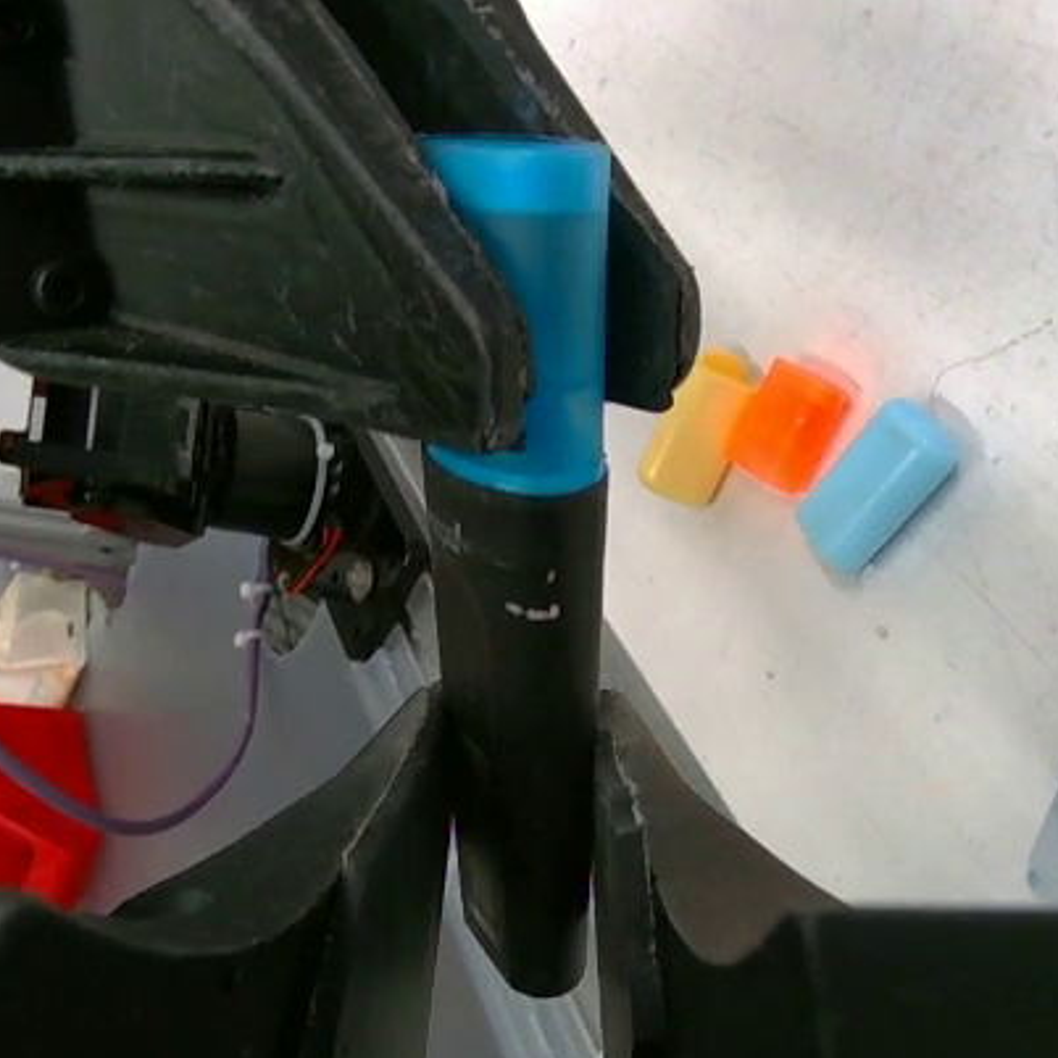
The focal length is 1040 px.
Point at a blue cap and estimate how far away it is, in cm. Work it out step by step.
Position in the image: (904, 453)
Opposite edges: (819, 553), (935, 417)
Size in the image = √((935 - 819)² + (553 - 417)²) = 179 px
Physical size ≈ 4.2 cm
Distance from the camera = focal length × physical size / size in the image = 1040 × 4.2 / 179 = 24.4 cm
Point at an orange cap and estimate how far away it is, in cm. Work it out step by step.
Position in the image: (788, 427)
Opposite edges: (760, 479), (813, 373)
Size in the image = √((813 - 760)² + (479 - 373)²) = 119 px
Physical size ≈ 3.1 cm
Distance from the camera = focal length × physical size / size in the image = 1040 × 3.1 / 119 = 27.1 cm
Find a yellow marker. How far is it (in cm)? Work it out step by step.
Position in the image: (682, 467)
Opposite edges: (668, 496), (740, 353)
Size in the image = √((740 - 668)² + (496 - 353)²) = 160 px
Physical size ≈ 4.7 cm
Distance from the camera = focal length × physical size / size in the image = 1040 × 4.7 / 160 = 30.6 cm
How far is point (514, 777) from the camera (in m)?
0.126
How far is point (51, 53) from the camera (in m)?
0.116
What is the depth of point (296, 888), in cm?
7.9
